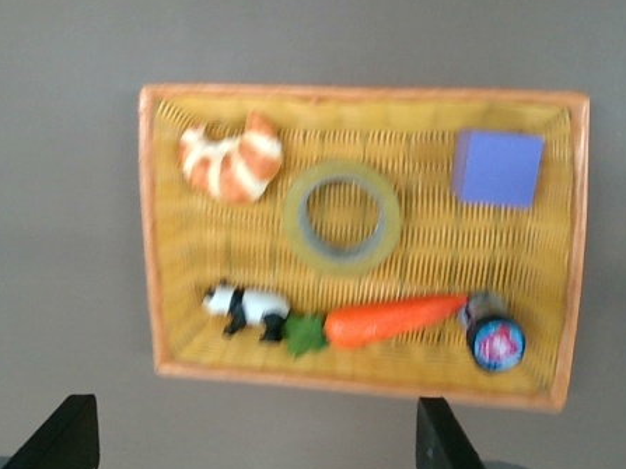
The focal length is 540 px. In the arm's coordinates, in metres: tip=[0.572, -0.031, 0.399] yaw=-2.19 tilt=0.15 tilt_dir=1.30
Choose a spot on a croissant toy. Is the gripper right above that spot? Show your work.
Croissant toy: at (233, 170)
Spot straight below the gripper: (338, 230)
Offset right in the picture ~ -0.095 m
Offset up in the picture ~ 0.065 m
Picture right, in the arm's axes = (cos(yaw), sin(yaw)) = (cos(-2.19), sin(-2.19)) = (-0.580, -0.814)
Picture up, in the arm's axes = (-sin(yaw), cos(yaw)) = (0.814, -0.580)
Move = offset right * picture right + offset up * picture up = -0.095 * (-0.580, -0.814) + 0.065 * (0.814, -0.580) = (0.108, 0.040) m
New position = tip + move = (0.572, -0.031) + (0.108, 0.040) = (0.680, 0.009) m
Distance to move = sqrt(0.108**2 + 0.040**2) = 0.115 m
Lined up (within 0.02 m)? 0.115 >= 0.02, so no
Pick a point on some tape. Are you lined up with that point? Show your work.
Tape: at (332, 259)
Spot straight below the gripper: (338, 230)
Offset right in the picture ~ -0.004 m
Offset up in the picture ~ -0.025 m
Picture right, in the arm's axes = (cos(yaw), sin(yaw)) = (cos(-2.19), sin(-2.19)) = (-0.580, -0.814)
Picture up, in the arm's axes = (-sin(yaw), cos(yaw)) = (0.814, -0.580)
Move = offset right * picture right + offset up * picture up = -0.004 * (-0.580, -0.814) + (-0.025) * (0.814, -0.580) = (-0.018, 0.018) m
New position = tip + move = (0.572, -0.031) + (-0.018, 0.018) = (0.554, -0.013) m
Distance to move = sqrt((-0.018)**2 + 0.018**2) = 0.025 m
Lined up (within 0.02 m)? 0.025 >= 0.02, so no
